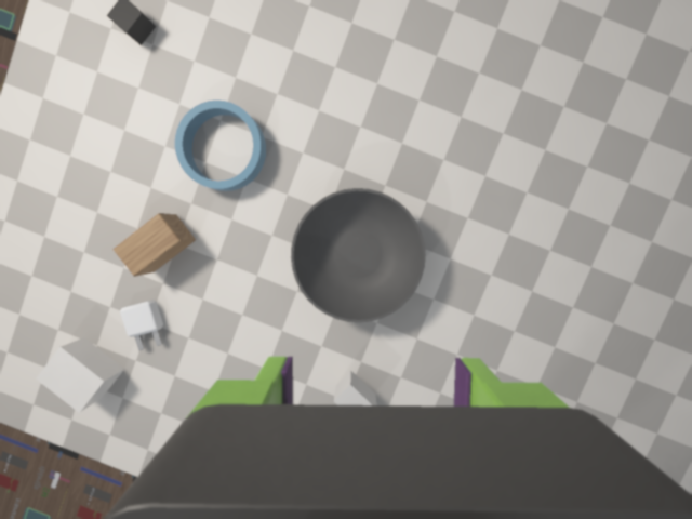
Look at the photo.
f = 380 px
Can you tell me the distance from the gripper's fingers to the block at (154, 244)? (in m) Tell me briefly.

0.332 m away.

Want to know: the block at (354, 391) or the roll of tape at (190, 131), nearer the gripper tips? Tell me briefly.

the block

Are the jaws nearer the block at (80, 373) or the bowl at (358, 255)? Answer in a sentence.

The closer one is the bowl.

